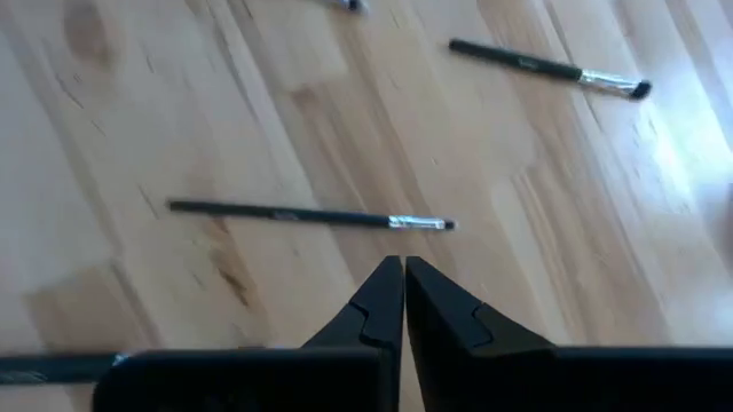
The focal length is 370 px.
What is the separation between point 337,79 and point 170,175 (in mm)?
95

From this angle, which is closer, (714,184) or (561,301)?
(561,301)

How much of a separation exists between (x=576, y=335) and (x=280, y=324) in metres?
0.166

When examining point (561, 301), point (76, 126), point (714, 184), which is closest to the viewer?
point (76, 126)

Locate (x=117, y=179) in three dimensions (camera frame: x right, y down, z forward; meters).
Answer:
(-0.117, -0.013, 0.168)

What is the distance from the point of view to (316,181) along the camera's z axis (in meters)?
0.187

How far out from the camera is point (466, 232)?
202 mm

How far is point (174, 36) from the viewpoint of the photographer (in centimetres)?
17.8

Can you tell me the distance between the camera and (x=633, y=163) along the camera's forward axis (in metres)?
0.230

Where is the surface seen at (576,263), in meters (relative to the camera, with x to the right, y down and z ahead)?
(0.119, 0.033, 0.216)

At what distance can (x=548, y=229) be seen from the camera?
213 mm

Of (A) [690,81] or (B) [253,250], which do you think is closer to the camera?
(B) [253,250]

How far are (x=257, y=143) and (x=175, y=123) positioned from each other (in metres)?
0.038

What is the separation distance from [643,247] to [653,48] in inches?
5.16

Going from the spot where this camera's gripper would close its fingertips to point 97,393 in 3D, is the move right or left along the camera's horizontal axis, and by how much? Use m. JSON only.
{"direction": "left", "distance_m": 0.037}

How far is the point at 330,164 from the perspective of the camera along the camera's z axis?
0.622ft

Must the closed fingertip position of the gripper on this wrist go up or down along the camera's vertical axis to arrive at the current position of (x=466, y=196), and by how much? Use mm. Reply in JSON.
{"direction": "up", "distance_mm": 24}

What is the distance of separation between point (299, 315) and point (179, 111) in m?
0.114

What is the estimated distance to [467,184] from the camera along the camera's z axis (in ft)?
0.672

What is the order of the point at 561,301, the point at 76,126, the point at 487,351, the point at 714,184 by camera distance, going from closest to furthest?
the point at 487,351 < the point at 76,126 < the point at 561,301 < the point at 714,184

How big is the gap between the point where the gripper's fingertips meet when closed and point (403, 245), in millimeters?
85

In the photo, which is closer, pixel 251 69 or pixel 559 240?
pixel 251 69

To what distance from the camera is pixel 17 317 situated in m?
0.155

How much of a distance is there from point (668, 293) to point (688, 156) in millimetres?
91

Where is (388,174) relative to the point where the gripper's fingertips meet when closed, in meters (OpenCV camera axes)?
(-0.002, -0.036, 0.086)

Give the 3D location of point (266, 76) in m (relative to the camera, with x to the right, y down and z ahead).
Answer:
(-0.054, -0.066, 0.186)

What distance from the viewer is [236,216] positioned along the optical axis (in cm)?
17.8
